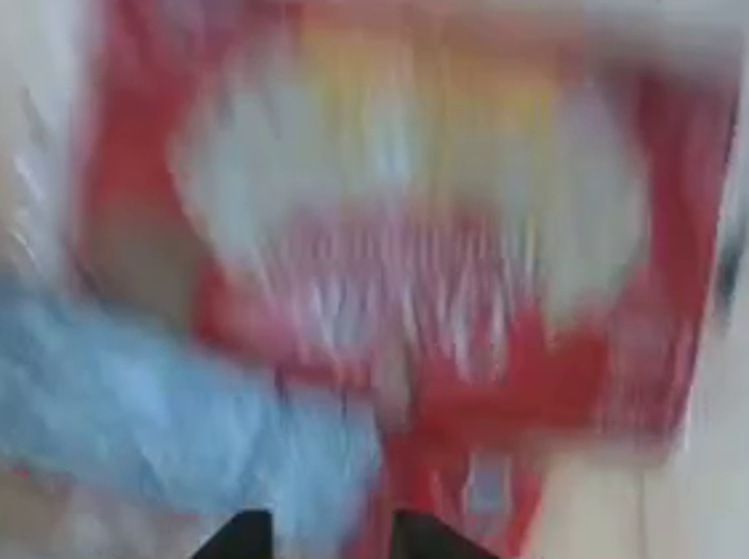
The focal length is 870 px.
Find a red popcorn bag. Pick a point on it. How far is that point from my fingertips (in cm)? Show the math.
Where the fingertips would meet: pixel (334, 547), depth ≈ 10.9 cm
Red popcorn bag: pixel (406, 169), depth ≈ 22.0 cm
Forward = object depth − fingertip depth = 22.0 − 10.9 = 11.1 cm
Right of the fingertips ≈ 2.9 cm
Down from the fingertips ≈ -7.7 cm
Straight-line distance = √(forward² + right² + down²) = √(11.1² + 2.9² + (-7.7)²) = 13.8 cm
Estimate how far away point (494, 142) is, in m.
0.224
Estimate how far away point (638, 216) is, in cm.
23.2
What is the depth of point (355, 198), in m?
0.218
